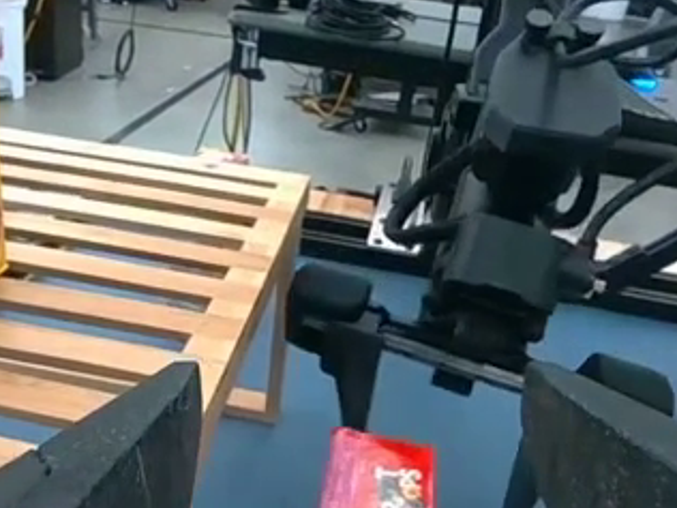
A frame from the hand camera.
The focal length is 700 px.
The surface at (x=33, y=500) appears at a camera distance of 6.1 cm.
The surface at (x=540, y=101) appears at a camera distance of 31.7 cm.
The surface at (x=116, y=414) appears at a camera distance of 8.2 cm.
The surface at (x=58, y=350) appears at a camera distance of 21.9 cm.
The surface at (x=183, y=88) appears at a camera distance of 407.7 cm.
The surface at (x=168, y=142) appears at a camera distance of 329.1 cm.
